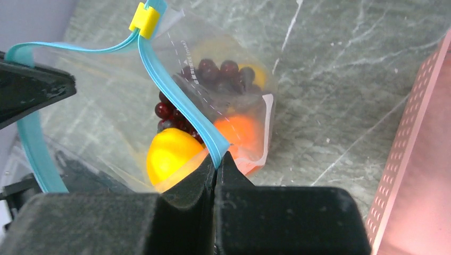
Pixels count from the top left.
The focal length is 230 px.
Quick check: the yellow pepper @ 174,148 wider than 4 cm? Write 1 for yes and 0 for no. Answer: 1
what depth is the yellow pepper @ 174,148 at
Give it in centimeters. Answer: It's 22.3 cm away.
